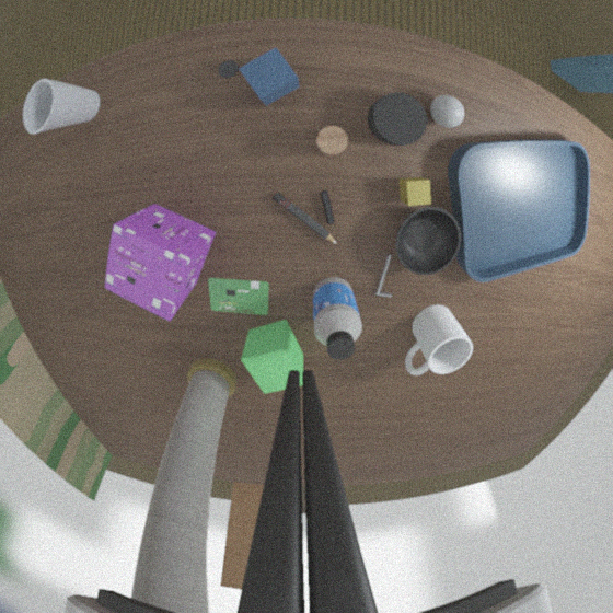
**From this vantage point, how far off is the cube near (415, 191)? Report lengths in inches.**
11 inches

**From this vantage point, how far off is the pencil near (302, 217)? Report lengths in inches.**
12 inches

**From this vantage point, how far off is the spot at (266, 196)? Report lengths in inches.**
12 inches

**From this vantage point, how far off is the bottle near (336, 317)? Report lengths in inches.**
12 inches

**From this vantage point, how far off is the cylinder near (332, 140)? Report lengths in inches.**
9 inches

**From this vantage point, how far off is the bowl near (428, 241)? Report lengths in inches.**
13 inches

